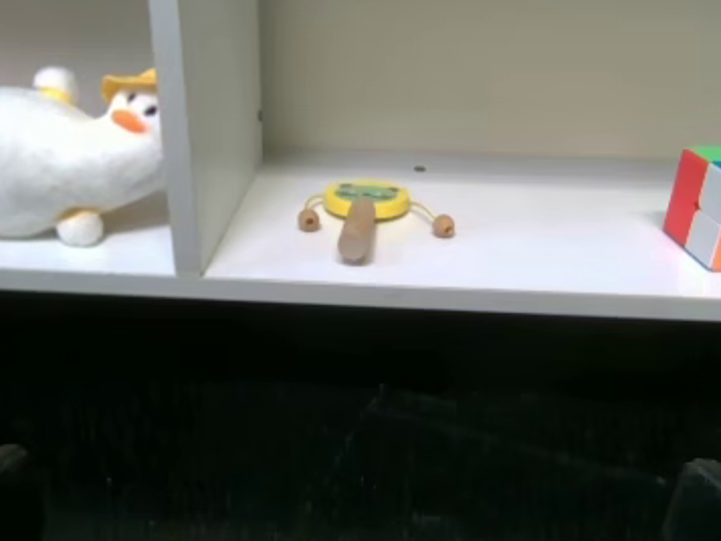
- What's the distance to the surface at x=154, y=233 from the camera position, in millimetres?
- Estimated at 354 mm.
- Less than 780 mm between the lens and the surface at x=459, y=386?
- yes
- Depth estimate for the surface at x=101, y=435, please. (Unit: millimetres)
- The depth is 351 mm.
- Range to the surface at x=27, y=5, in millimetres?
- It's roughly 424 mm from the lens.
- Which one is closer up, the surface at x=431, y=204 or the surface at x=172, y=519?
- The surface at x=172, y=519 is the nearer one.
- Camera distance of the surface at x=518, y=489, in millimetres?
- Roughly 324 mm from the viewpoint.
